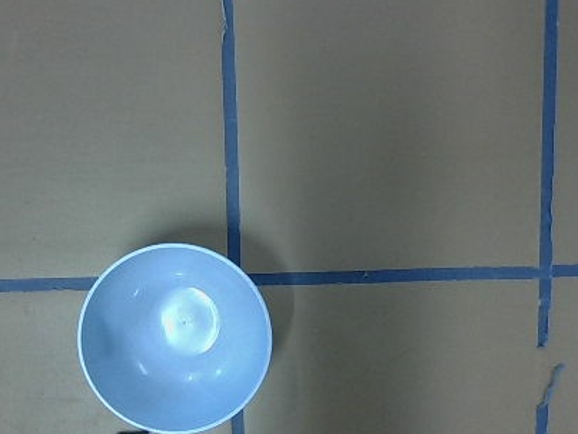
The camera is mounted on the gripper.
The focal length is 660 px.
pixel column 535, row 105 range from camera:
51.3cm.
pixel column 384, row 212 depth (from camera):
51.7cm.
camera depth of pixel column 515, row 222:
51.8cm.
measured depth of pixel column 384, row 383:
52.6cm.
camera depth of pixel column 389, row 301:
52.1cm.
